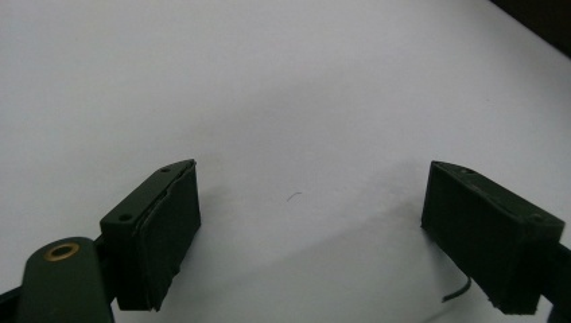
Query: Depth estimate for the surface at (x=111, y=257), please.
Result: Depth: 6.1 cm.
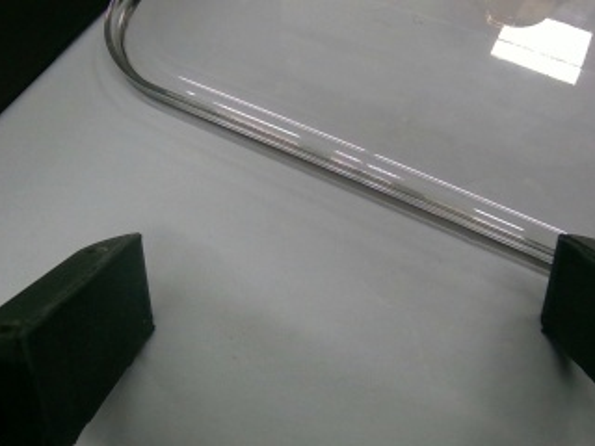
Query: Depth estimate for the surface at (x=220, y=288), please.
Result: Depth: 14.1 cm.
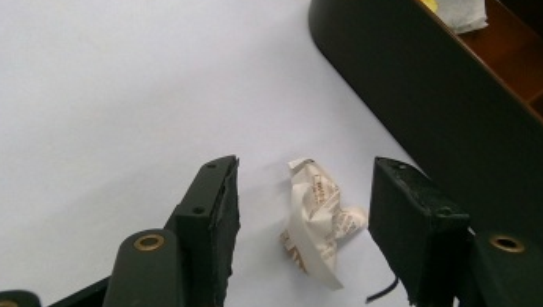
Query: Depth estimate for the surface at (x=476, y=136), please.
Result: Depth: 12.6 cm.
